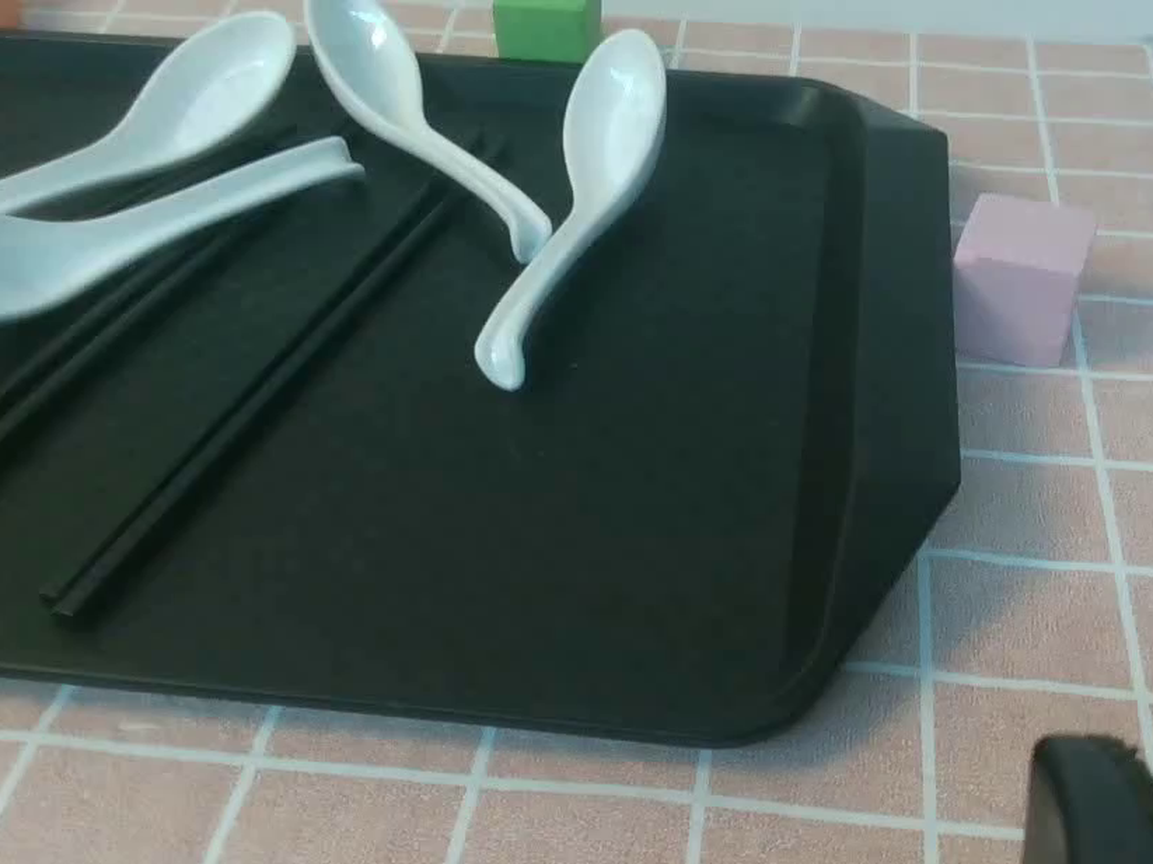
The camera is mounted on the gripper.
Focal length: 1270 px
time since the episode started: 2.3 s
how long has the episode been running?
it's been running for 2.3 seconds.
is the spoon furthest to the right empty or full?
empty
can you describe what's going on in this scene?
a dark tray sits on a pinkish surface with a pale grid pattern. there are four white spoons and some black chopsticks on it, mostly toward the left and top. a pink block and a green block are on the surface around the tray.
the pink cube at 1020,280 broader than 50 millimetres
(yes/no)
No.
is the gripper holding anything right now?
nothing that can be seen
